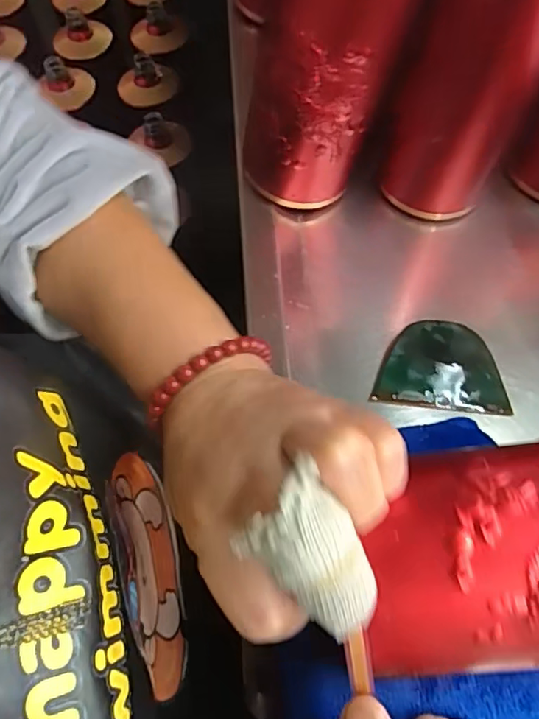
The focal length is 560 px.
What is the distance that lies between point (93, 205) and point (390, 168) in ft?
0.761

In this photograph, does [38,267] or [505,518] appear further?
[38,267]

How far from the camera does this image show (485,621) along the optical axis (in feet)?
0.622

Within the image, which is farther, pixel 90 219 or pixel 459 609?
pixel 90 219

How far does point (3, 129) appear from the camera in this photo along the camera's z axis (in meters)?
0.271

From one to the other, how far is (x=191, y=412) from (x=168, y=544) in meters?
0.128

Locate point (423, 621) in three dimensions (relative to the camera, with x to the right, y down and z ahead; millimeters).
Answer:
(53, 91, 195)

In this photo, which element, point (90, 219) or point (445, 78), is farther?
point (445, 78)

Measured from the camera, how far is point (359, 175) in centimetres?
41.8

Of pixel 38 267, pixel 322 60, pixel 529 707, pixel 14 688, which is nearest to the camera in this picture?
pixel 14 688

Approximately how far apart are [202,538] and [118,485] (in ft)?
0.367

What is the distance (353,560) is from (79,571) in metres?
0.101

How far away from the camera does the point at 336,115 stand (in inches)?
13.27

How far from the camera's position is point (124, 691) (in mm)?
206

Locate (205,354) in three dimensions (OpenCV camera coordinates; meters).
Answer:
(-0.028, -0.002, 0.248)

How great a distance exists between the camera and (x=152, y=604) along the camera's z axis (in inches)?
11.47

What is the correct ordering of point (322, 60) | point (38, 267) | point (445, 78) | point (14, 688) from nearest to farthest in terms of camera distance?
point (14, 688) < point (38, 267) < point (322, 60) < point (445, 78)

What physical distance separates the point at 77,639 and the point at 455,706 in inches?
6.03

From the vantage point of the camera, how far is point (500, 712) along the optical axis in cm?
23.3

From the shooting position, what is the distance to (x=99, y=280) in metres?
0.263

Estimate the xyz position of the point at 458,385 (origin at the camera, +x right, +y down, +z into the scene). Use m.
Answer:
(0.118, 0.016, 0.352)

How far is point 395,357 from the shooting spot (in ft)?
1.170

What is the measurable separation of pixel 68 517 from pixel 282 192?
0.901 feet
